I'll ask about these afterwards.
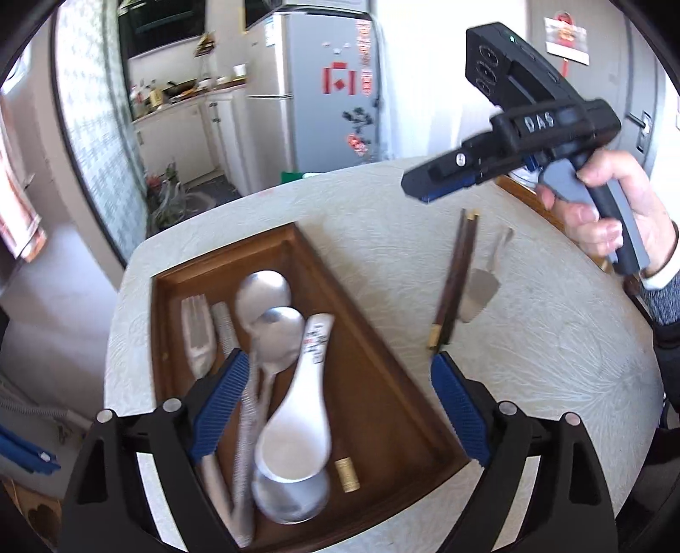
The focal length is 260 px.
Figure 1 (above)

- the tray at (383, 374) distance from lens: 175 millimeters
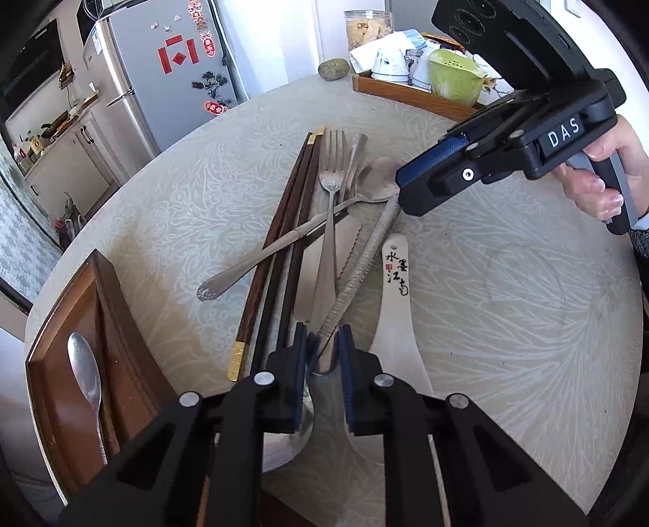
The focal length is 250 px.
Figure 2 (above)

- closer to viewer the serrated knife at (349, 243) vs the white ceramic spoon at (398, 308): the white ceramic spoon
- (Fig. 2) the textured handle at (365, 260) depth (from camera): 146 millimeters
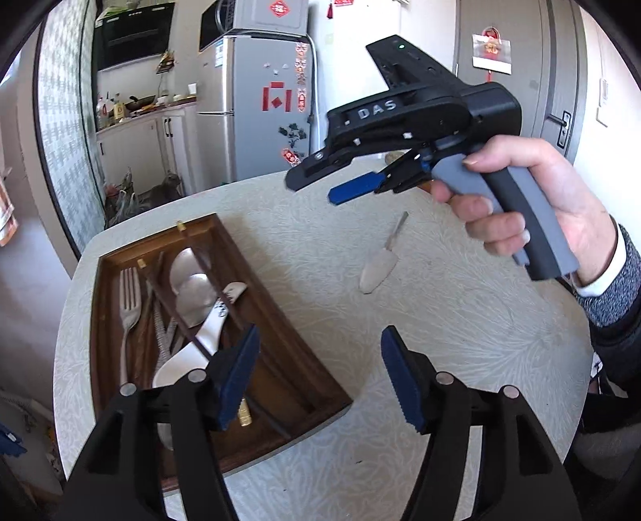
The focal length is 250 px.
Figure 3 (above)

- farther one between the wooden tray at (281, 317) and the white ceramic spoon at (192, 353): the wooden tray
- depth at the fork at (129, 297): 192 millimeters
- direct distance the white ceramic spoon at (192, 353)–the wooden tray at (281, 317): 72 millimeters
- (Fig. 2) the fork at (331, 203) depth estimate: 174 millimeters
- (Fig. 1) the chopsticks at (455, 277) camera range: 251 millimeters
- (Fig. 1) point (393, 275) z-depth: 261 millimeters
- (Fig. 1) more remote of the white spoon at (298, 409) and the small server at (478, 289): the small server
